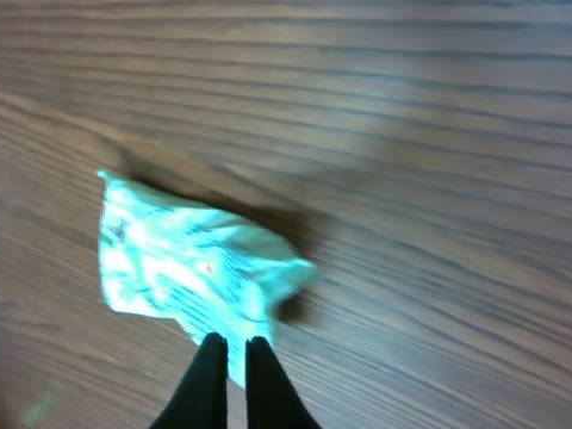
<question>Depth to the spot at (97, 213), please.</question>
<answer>21.5 centimeters</answer>
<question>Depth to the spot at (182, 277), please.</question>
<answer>16.8 centimeters</answer>
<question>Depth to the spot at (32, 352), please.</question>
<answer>29.5 centimeters</answer>
